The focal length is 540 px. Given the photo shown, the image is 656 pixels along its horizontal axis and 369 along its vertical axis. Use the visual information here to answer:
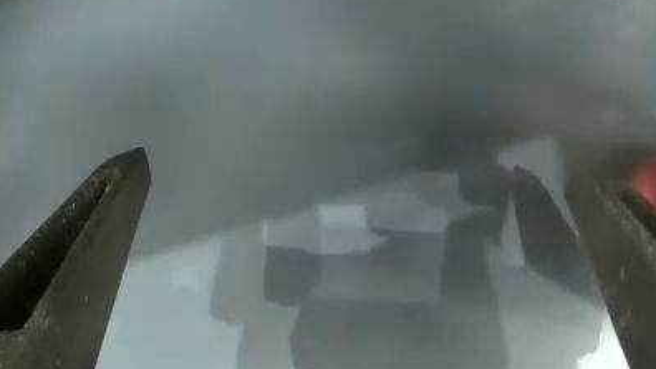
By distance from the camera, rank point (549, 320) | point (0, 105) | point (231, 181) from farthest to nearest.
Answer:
1. point (0, 105)
2. point (231, 181)
3. point (549, 320)

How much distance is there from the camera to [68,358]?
8.9 cm

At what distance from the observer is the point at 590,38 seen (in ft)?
0.68

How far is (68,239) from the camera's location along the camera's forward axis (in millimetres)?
98

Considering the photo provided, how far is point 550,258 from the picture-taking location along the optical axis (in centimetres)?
18.3

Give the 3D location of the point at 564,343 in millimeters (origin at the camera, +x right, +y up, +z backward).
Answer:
(75, -51, -172)

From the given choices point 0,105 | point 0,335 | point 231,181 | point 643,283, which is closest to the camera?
point 0,335

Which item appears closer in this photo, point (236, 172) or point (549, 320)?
point (549, 320)

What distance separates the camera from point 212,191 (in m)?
0.22

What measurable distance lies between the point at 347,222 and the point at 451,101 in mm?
61

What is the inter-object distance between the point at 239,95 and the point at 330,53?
0.04m

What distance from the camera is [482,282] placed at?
0.18 meters

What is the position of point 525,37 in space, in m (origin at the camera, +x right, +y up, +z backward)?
(0.076, 0.057, -0.213)

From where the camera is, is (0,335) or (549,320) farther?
(549,320)

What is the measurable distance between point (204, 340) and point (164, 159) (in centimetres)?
7.8

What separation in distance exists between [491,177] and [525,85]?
39mm

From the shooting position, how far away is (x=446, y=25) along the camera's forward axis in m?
0.22

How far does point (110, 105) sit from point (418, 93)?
0.14 meters

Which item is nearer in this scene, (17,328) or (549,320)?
(17,328)

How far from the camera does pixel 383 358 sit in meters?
0.18

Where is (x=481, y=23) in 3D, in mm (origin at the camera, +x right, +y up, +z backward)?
(61, 64, -219)

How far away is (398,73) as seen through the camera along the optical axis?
0.22 metres

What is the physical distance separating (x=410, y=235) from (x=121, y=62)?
157mm
